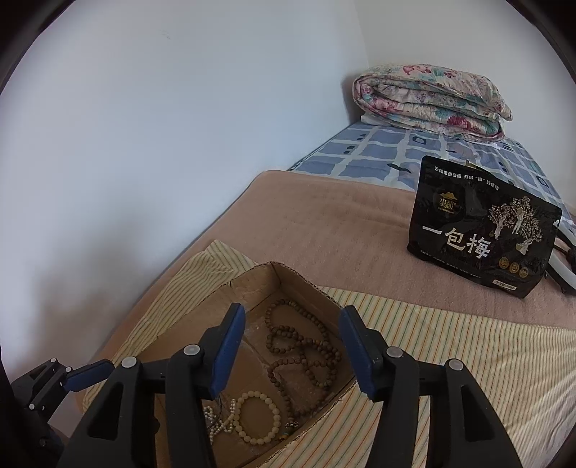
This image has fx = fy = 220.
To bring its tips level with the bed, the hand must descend 14 cm.
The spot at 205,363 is 18 cm above the bed.
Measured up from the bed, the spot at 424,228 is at 5 cm.
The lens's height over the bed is 25 cm.
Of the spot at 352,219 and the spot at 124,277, the spot at 352,219 is lower.
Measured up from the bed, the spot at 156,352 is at 5 cm.
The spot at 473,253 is 4 cm above the bed.
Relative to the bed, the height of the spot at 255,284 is 4 cm.
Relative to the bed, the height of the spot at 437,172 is 13 cm.
